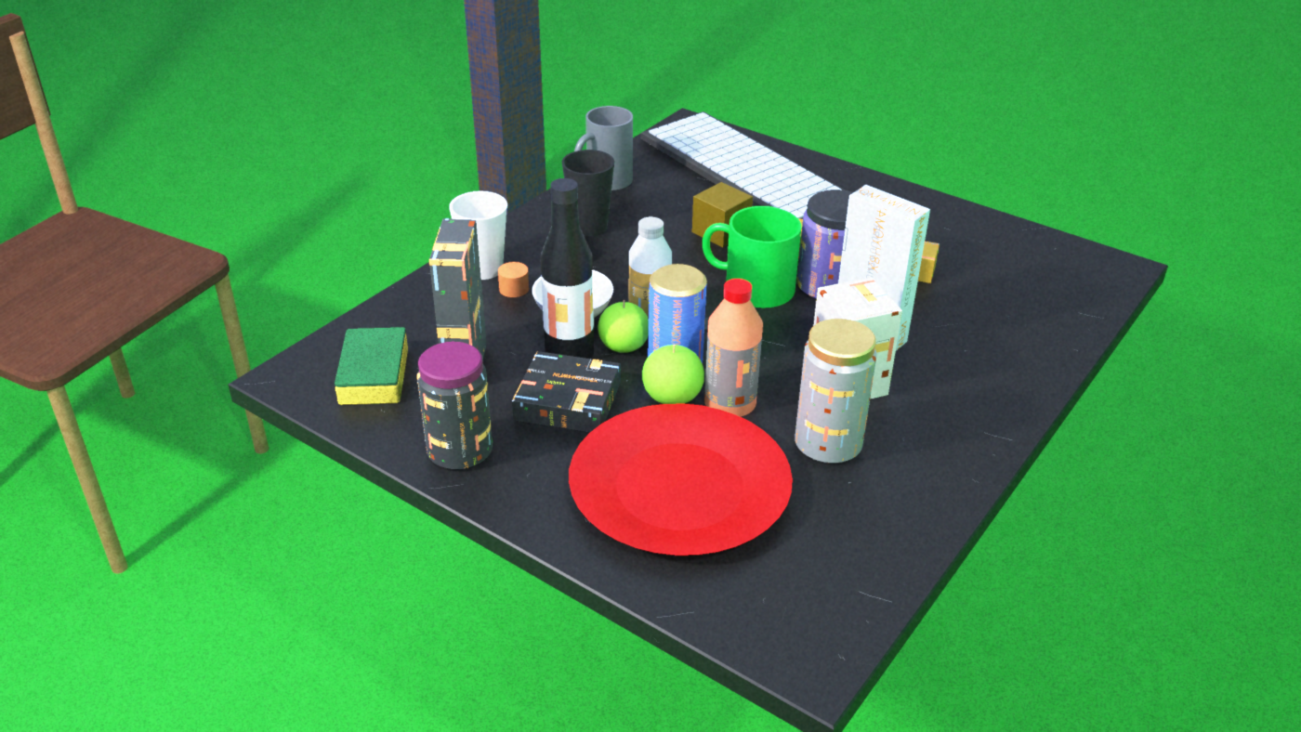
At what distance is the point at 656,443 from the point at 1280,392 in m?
1.96

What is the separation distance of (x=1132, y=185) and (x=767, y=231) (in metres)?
2.26

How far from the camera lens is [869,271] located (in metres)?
1.46

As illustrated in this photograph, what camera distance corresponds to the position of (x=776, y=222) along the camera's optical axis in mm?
1595

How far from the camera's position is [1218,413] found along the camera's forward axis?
266.3cm

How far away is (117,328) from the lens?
2.08m

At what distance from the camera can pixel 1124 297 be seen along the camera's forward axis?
160.5 centimetres

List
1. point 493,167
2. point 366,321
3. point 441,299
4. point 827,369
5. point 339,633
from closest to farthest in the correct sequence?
point 827,369, point 441,299, point 366,321, point 339,633, point 493,167

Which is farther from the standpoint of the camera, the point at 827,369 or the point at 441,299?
the point at 441,299

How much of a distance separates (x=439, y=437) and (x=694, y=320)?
1.071 feet

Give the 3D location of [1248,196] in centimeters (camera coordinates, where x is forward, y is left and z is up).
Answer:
(343.8, -168.5, 47.8)

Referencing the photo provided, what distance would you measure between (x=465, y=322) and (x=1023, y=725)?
1220 mm

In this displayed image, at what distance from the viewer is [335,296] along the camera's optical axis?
9.767 ft

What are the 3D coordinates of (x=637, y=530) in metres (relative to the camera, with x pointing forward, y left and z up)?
(1.235, 0.013, -0.167)

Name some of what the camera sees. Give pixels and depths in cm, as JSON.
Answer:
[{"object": "sponge", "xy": [372, 366], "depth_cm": 141.2}, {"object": "plate", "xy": [680, 479], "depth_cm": 130.7}]

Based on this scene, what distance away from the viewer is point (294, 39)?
4234 millimetres

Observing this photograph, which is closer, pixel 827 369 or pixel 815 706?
pixel 815 706

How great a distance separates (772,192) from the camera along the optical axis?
1.78 m
